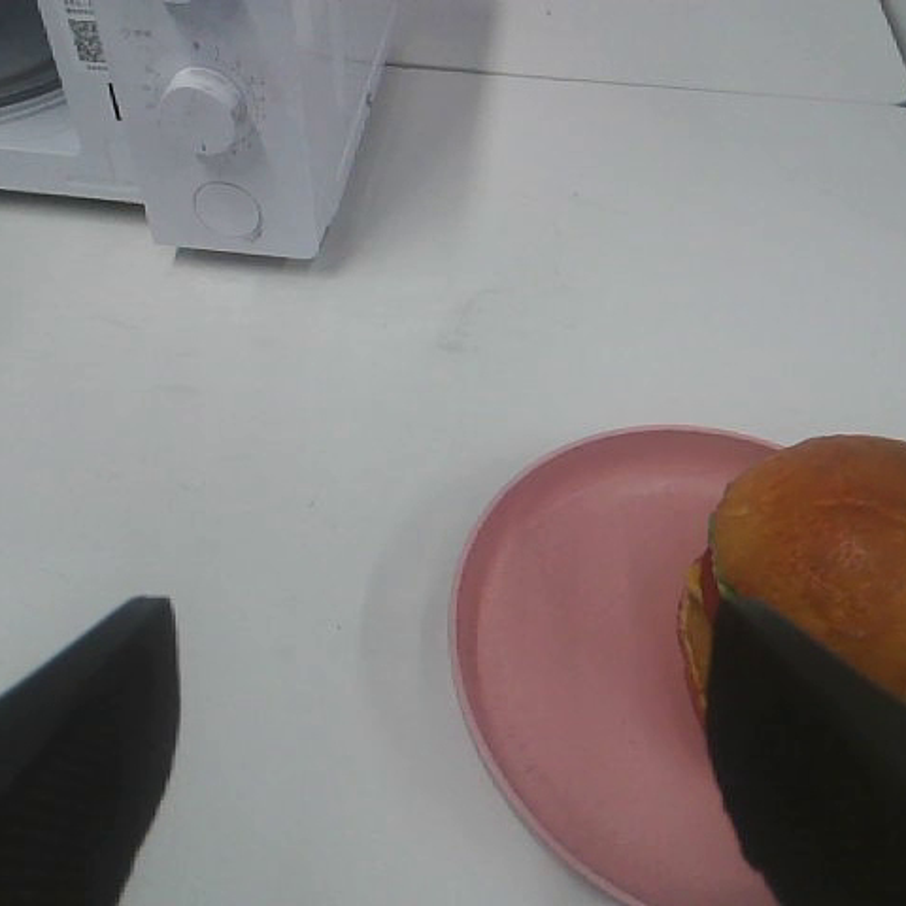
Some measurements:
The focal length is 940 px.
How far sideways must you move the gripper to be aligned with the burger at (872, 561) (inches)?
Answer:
Probably 4.9 inches right.
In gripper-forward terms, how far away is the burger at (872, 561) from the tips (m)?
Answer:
Around 0.136 meters forward.
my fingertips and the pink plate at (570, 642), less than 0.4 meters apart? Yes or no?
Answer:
yes
